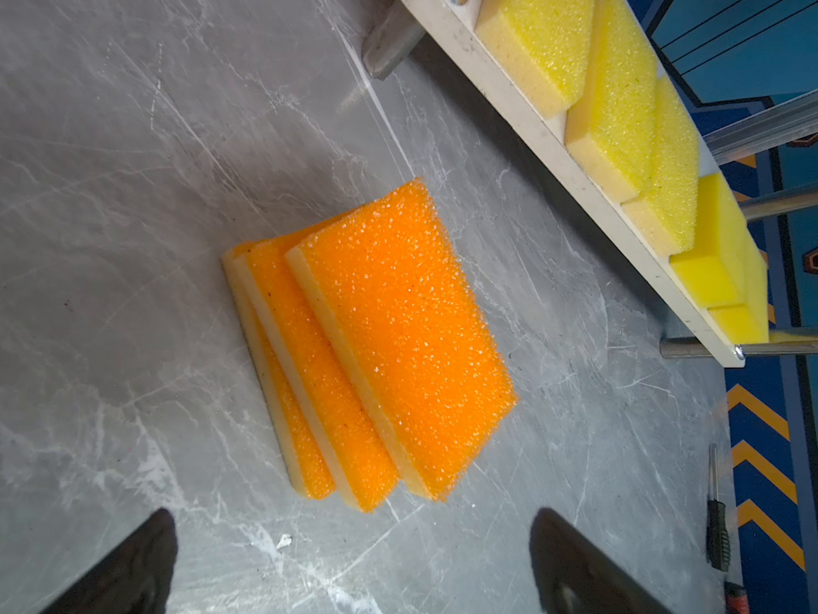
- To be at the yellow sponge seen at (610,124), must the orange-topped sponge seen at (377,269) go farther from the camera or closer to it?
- farther
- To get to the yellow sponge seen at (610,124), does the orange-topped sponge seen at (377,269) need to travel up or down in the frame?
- up
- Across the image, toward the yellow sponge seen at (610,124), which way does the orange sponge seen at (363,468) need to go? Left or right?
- right
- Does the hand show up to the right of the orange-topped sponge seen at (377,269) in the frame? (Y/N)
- N
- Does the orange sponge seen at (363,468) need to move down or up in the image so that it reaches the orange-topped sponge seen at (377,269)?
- up
